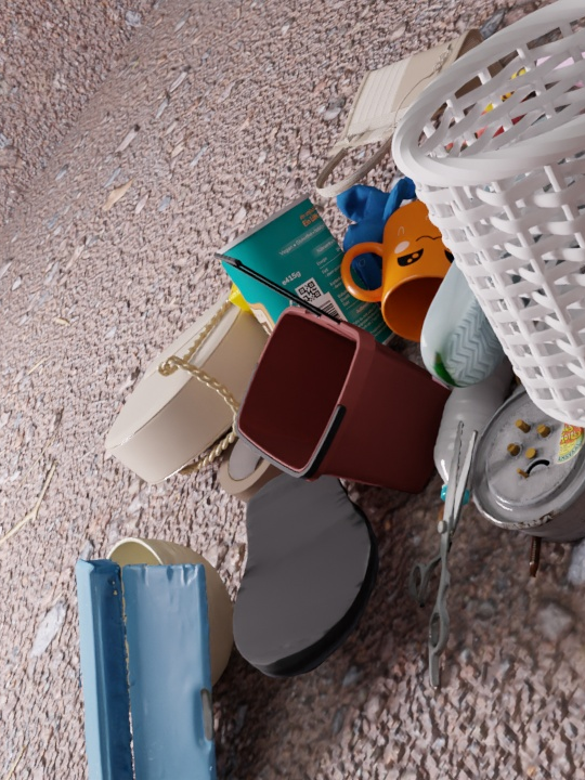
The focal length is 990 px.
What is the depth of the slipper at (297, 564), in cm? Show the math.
Opposite edges: (287, 474), (287, 676)
True size across the line of sight ≈ 15.0 cm
Size in pixels = 676 - 474 = 202 px
Distance from the camera = focal length · true size / size in pixels = 990 · 15.0 / 202 = 73.5 cm
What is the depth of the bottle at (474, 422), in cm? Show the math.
Opposite edges: (509, 362), (436, 469)
True size across the line of sight ≈ 9.4 cm
Size in pixels = √((509 - 436)² + (469 - 362)²) = 130 px
Distance from the camera = focal length · true size / size in pixels = 990 · 9.4 / 130 = 71.6 cm
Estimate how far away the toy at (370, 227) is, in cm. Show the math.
Opposite edges: (373, 186), (373, 290)
True size across the line of sight ≈ 9.9 cm
Size in pixels = 290 - 186 = 104 px
Distance from the camera = focal length · true size / size in pixels = 990 · 9.9 / 104 = 94.2 cm
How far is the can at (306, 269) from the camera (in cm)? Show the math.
Opposite edges: (295, 200), (385, 342)
True size across the line of sight ≈ 14.8 cm
Size in pixels = √((385 - 295)² + (342 - 200)²) = 168 px
Distance from the camera = focal length · true size / size in pixels = 990 · 14.8 / 168 = 87.2 cm
